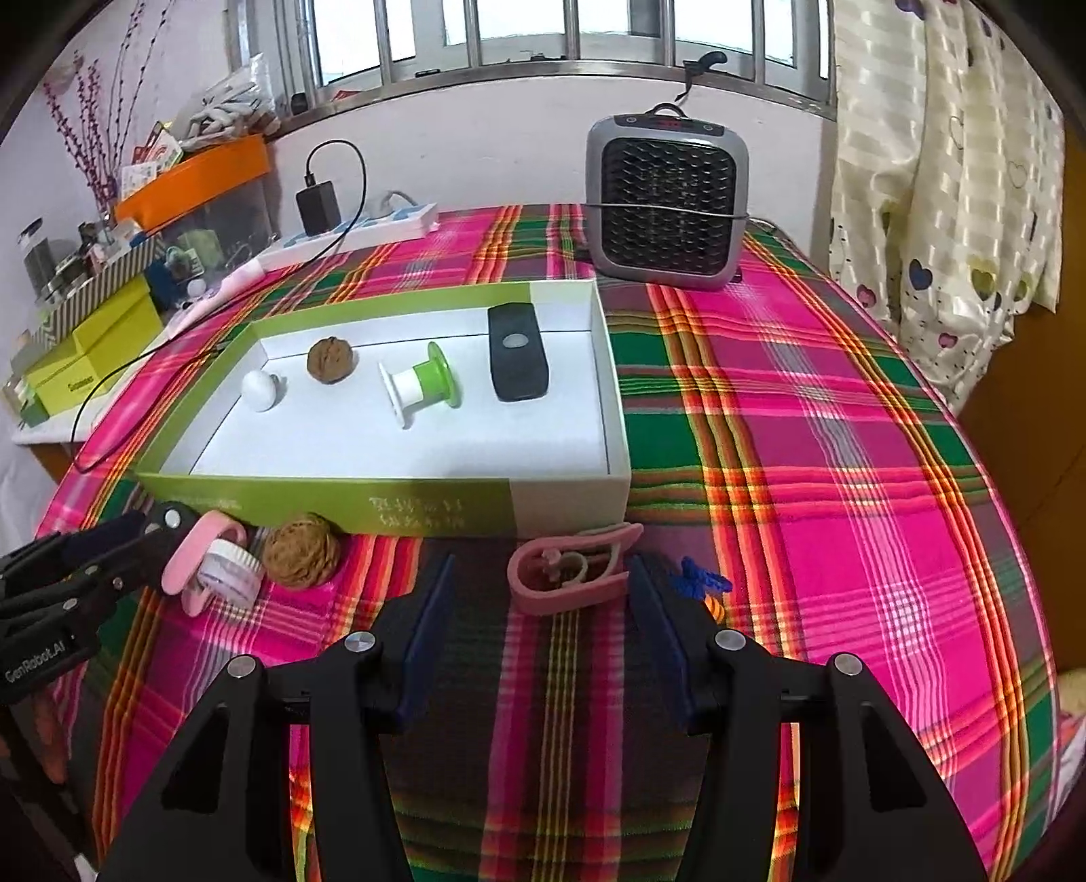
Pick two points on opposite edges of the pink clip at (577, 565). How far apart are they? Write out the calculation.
Actual size ≈ 2.3 cm
Endpoints: (572, 536), (584, 605)
Size in pixels = sqrt((584 - 572)^2 + (605 - 536)^2) = 70 px
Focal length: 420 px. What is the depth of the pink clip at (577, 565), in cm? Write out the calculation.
Depth = focal length * actual size / size in pixels = 420 * 2.3 / 70 = 13.8 cm
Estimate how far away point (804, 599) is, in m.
0.13
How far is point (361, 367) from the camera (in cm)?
23.6
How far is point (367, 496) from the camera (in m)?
0.14
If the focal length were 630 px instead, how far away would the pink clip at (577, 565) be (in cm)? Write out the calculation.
Depth = focal length * actual size / size in pixels = 630 * 2.3 / 70 = 20.7 cm
